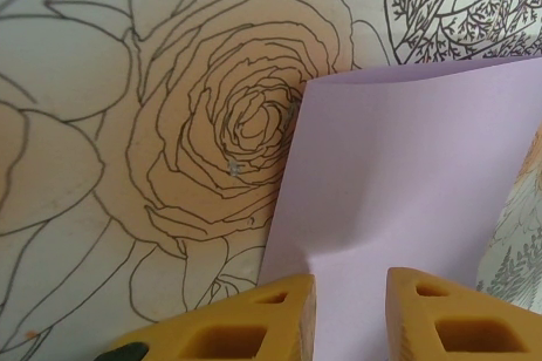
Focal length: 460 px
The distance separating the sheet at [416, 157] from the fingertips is 3.1cm.
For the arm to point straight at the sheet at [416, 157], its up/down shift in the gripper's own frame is 2.3cm up.
